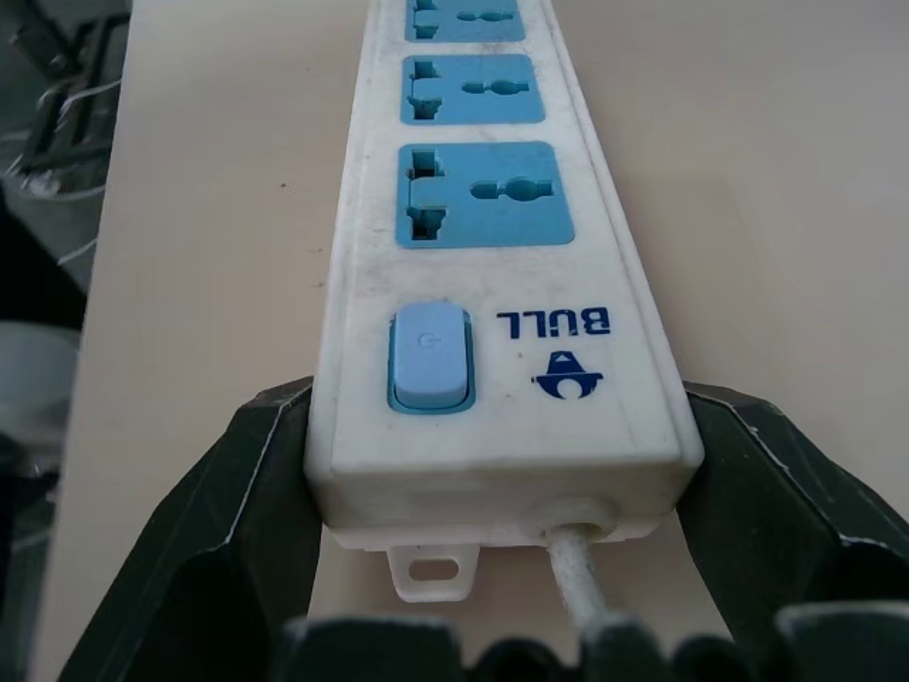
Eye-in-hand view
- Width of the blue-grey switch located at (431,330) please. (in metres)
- Around 0.01 m across.
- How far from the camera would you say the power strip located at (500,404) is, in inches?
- It's 3 in away.
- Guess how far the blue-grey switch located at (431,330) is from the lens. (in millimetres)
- Roughly 82 mm from the viewpoint.
